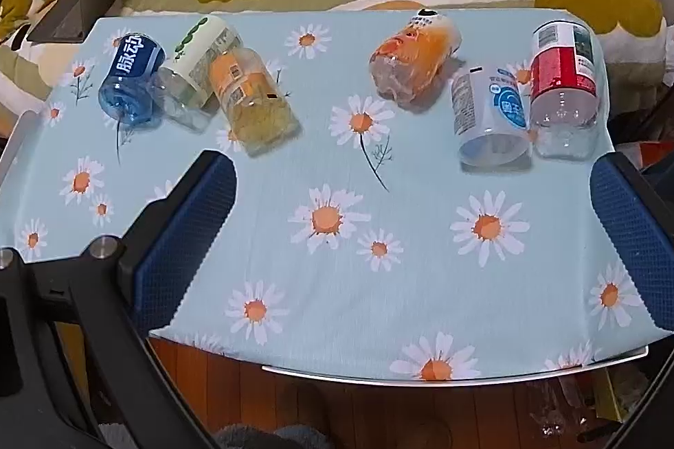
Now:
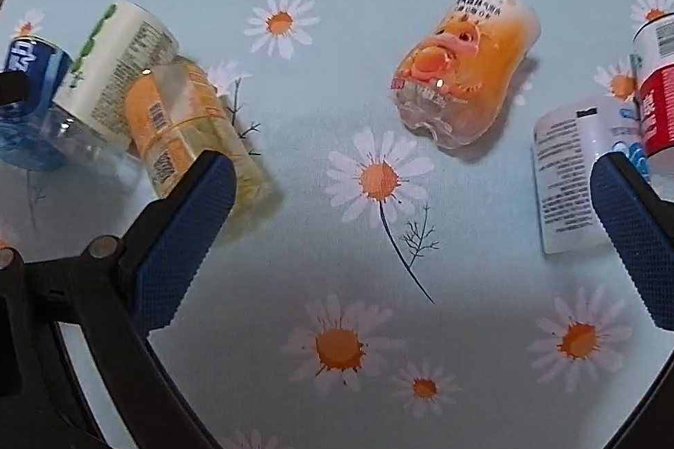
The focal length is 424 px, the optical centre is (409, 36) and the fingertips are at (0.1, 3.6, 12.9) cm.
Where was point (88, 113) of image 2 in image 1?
[187, 73]
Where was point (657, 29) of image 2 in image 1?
[539, 33]
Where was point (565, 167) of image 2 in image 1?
[463, 99]
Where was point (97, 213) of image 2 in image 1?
[171, 151]
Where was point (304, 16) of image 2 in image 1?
[322, 36]
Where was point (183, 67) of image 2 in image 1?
[250, 51]
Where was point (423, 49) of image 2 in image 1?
[386, 41]
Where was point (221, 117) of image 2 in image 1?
[271, 78]
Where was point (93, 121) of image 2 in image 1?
[189, 78]
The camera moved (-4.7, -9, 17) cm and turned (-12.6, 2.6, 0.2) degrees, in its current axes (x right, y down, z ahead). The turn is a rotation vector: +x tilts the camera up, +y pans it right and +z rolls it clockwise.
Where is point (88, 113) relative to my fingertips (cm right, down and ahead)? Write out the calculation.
In image 1: (187, 73)
Lens distortion: too large to triangulate
Estimated depth ≈ 19.4 cm
Right of the camera ≈ -19.0 cm
Down from the camera ≈ 4.6 cm
Offset = (right, down, depth) - fingertips = (-19.0, 4.6, 19.4) - (0.1, 3.6, 12.9) = (-19.1, 1.0, 6.5) cm
Between the fingers? no
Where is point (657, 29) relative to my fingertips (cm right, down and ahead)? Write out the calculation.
In image 1: (539, 33)
Lens distortion: too large to triangulate
Estimated depth ≈ 24.0 cm
Right of the camera ≈ 16.0 cm
Down from the camera ≈ -0.4 cm
Offset = (right, down, depth) - fingertips = (16.0, -0.4, 24.0) - (0.1, 3.6, 12.9) = (15.9, -4.0, 11.1) cm
Between the fingers? no
